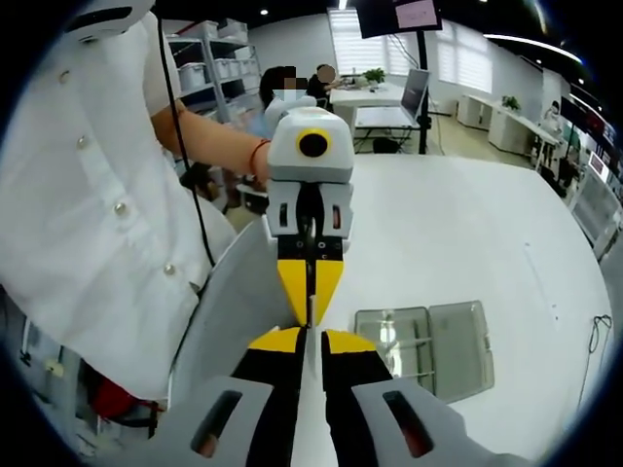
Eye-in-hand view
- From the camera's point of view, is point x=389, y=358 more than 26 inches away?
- No
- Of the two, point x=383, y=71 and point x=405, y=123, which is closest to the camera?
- Point x=405, y=123
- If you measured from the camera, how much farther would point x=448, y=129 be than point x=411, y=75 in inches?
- 83.4 inches
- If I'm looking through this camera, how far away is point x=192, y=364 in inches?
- 7.2 inches
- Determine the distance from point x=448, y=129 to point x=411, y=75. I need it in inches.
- 124.9 inches
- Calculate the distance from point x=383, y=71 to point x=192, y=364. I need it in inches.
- 136.6 inches
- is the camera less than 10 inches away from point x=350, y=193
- Yes
